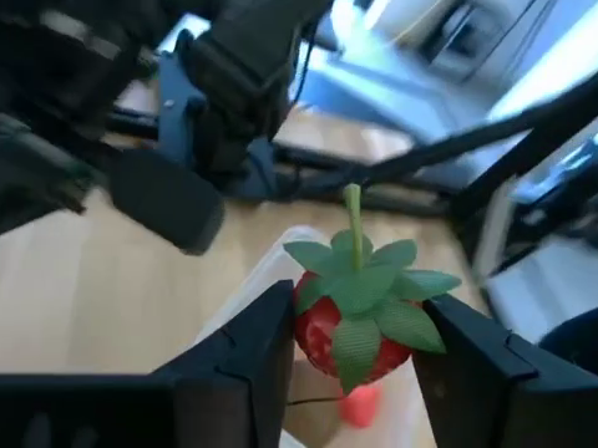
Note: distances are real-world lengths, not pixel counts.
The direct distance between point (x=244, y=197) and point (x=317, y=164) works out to 117 millimetres.
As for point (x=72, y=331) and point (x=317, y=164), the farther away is point (x=317, y=164).
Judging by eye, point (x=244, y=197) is 416 millimetres from the camera.
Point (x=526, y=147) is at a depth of 467 millimetres.
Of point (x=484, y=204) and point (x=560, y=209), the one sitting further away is point (x=560, y=209).
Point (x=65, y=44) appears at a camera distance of 146 millimetres.
